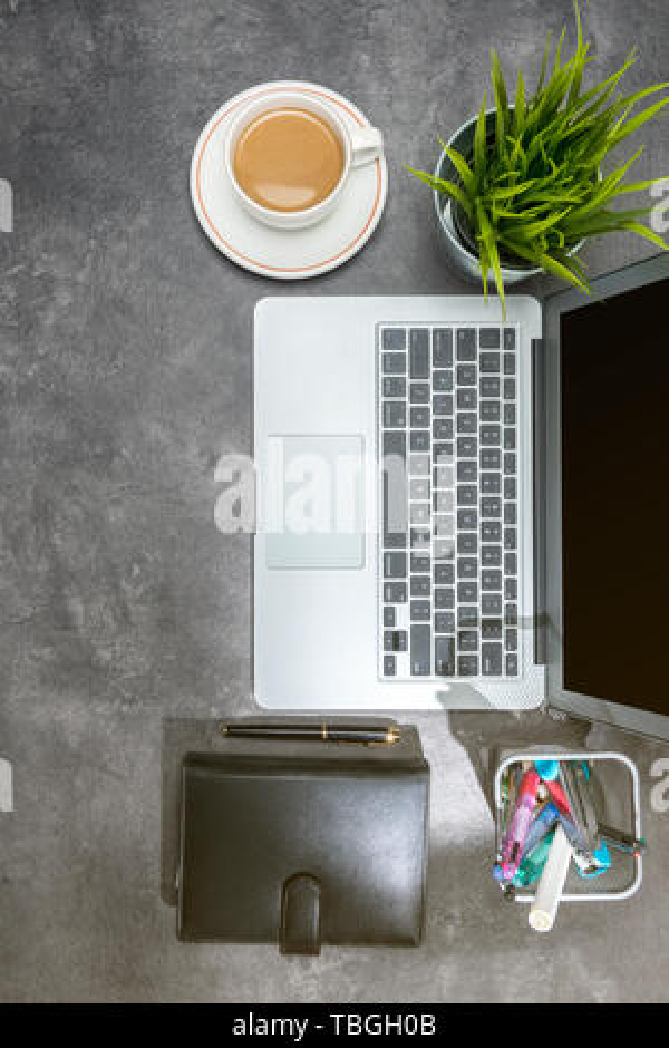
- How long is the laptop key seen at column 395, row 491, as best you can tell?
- 8.7 centimetres
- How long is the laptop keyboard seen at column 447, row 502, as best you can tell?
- 26.0 centimetres
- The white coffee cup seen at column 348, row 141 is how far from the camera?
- 70.4 centimetres
